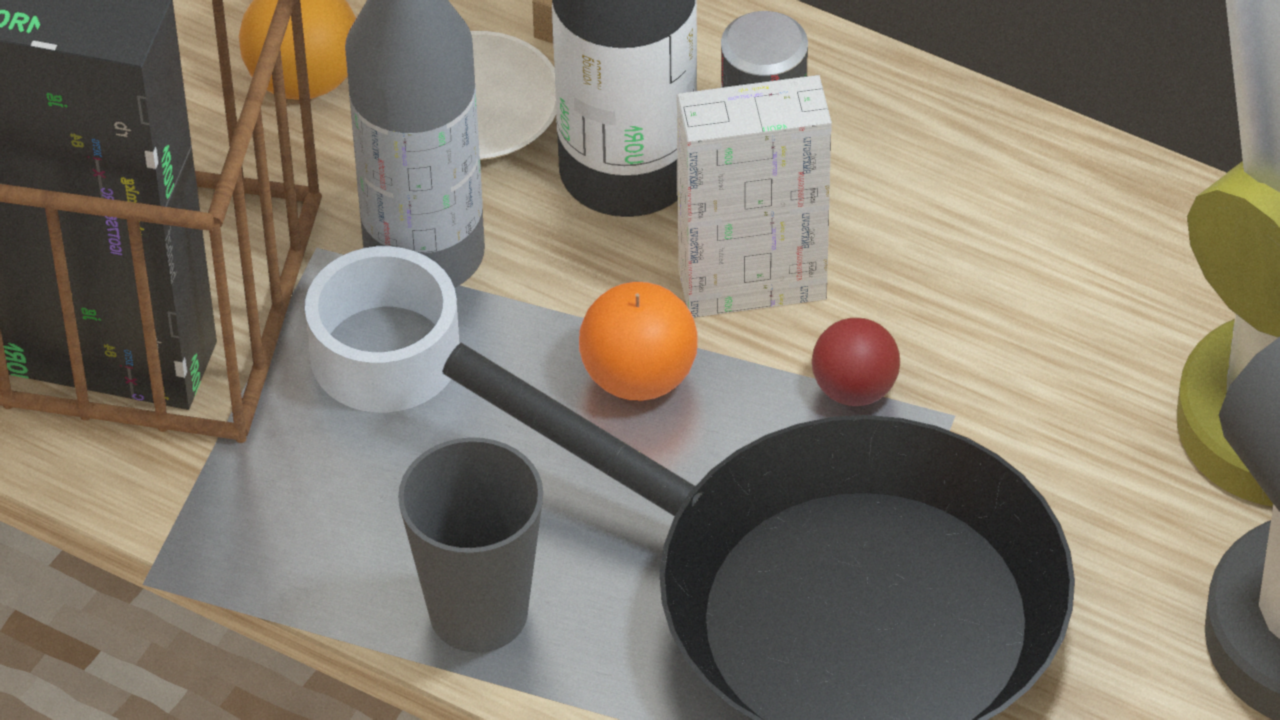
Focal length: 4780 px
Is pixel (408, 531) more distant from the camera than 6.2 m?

No.

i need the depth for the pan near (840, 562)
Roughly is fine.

2.8 m.

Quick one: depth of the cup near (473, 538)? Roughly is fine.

2.8 m.

